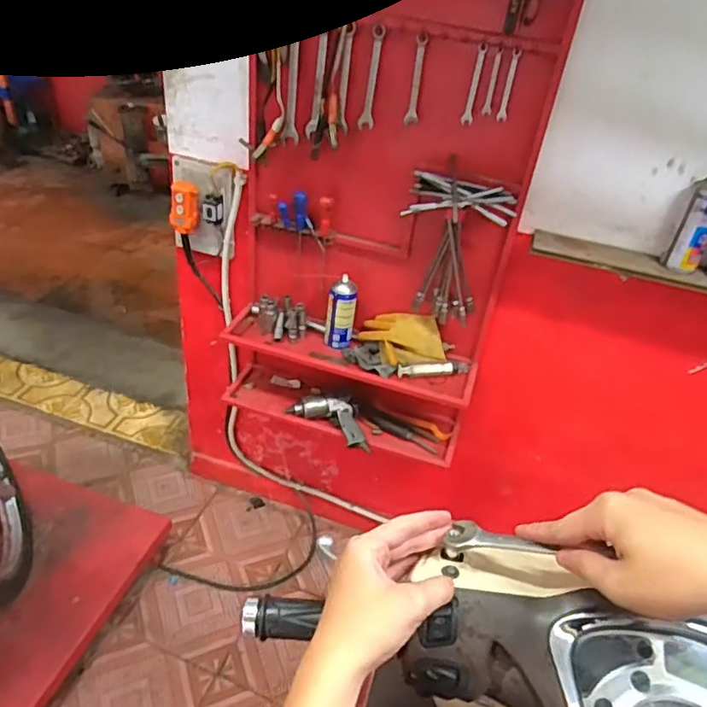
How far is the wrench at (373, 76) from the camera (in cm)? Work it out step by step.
Edge pixels: (378, 24), (364, 128)
True size across the line of sight ~ 19.7 cm
Size in the image = sqrt((378 - 364)**2 + (128 - 24)**2) = 105 px
Focal length ~ 600 px
Depth = focal length * true size / size in the image = 600 * 19.7 / 105 = 112.6 cm
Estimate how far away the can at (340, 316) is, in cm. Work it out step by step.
Edge pixels: (345, 273), (337, 349)
True size across the line of sight ~ 17.7 cm
Size in the image = sqrt((345 - 337)**2 + (349 - 273)**2) = 76 px
Depth = focal length * true size / size in the image = 600 * 17.7 / 76 = 139.7 cm
